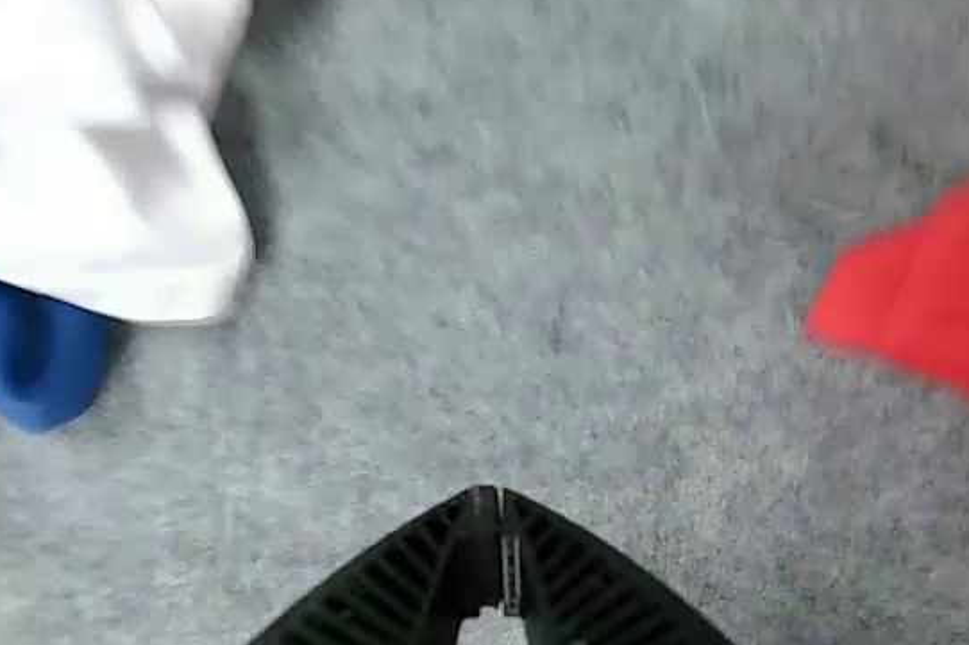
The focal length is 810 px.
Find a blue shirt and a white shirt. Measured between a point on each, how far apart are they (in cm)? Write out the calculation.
Blue shirt: at (42, 361), depth: about 20.7 cm
White shirt: at (86, 138), depth: about 17.7 cm
Gap in the image plane: about 5.5 cm
Depth gap = 20.7 - 17.7 = 3.0 cm
Total distance = sqrt(gap in the image plane^2 + depth gap^2) = sqrt(5.5^2 + 3.0^2) = 6.3 cm
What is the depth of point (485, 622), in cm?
24.6
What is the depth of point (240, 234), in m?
0.206
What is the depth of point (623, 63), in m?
0.203
